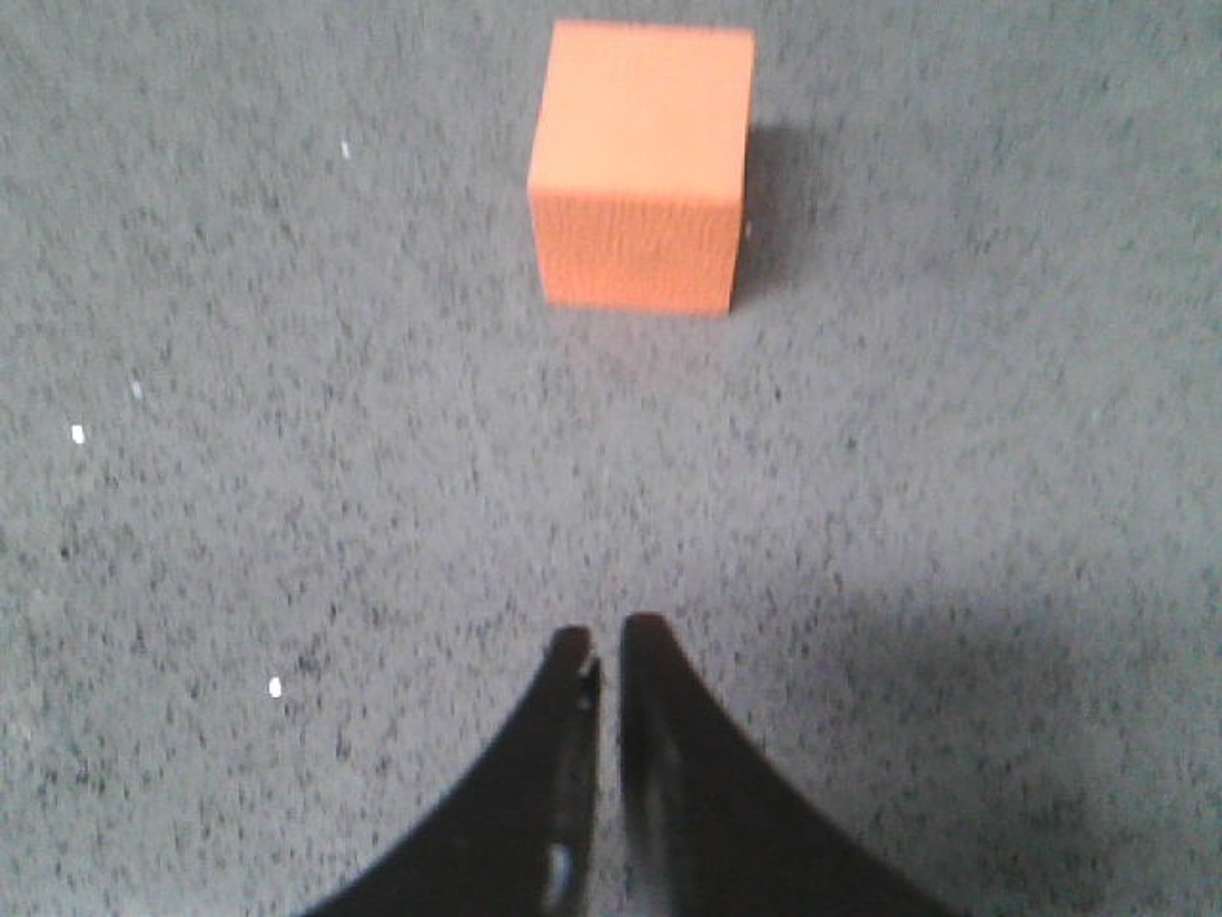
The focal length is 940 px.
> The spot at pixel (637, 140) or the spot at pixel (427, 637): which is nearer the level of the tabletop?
the spot at pixel (427, 637)
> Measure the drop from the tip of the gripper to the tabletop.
about 0.143 m
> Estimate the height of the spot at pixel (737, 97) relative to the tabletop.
about 0.059 m
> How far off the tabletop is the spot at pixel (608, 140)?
about 0.059 m
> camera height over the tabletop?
about 0.262 m
